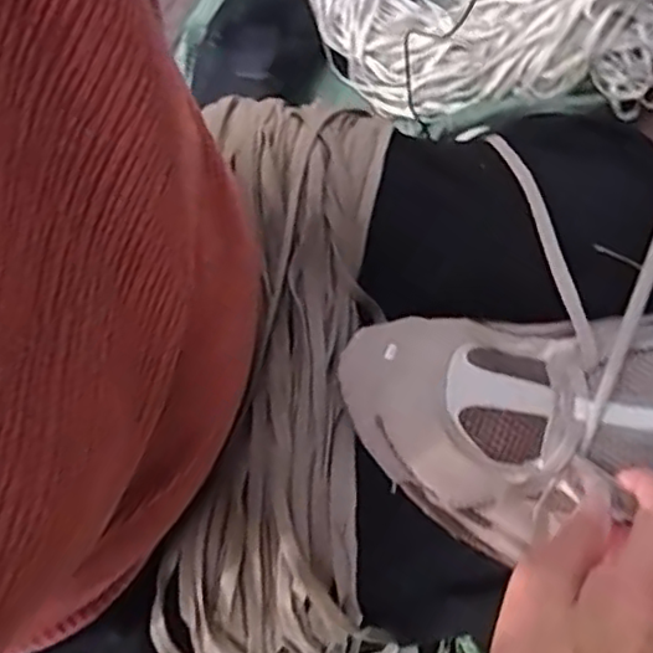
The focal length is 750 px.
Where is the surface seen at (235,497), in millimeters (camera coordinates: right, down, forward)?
(-46, 86, 394)

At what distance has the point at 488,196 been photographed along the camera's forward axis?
415mm

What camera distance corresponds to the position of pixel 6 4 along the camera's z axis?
21.3 cm

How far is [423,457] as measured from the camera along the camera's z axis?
1.224ft

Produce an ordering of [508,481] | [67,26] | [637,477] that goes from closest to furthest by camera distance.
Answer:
[67,26], [637,477], [508,481]

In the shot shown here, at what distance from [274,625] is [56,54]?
0.995ft

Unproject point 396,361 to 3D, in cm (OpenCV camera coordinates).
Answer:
(3.6, 1.8, 37.9)

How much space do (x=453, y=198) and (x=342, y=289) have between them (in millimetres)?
83

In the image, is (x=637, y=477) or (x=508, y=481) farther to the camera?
(x=508, y=481)

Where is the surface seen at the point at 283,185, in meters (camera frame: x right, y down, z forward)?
(-0.024, -0.082, 0.435)

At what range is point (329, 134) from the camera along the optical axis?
1.454ft

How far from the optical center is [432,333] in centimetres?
39.4

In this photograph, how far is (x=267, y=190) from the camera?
1.436ft

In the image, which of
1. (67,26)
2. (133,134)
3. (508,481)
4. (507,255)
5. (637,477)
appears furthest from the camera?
(507,255)

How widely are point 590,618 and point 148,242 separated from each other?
0.221m

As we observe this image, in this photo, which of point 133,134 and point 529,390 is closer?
point 133,134

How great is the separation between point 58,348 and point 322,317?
0.189m

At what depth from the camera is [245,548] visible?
1.275ft

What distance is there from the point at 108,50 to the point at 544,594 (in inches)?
10.04

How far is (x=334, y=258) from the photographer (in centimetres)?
42.5

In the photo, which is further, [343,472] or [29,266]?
[343,472]

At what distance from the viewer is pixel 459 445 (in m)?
0.365

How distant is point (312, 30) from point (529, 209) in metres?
0.622
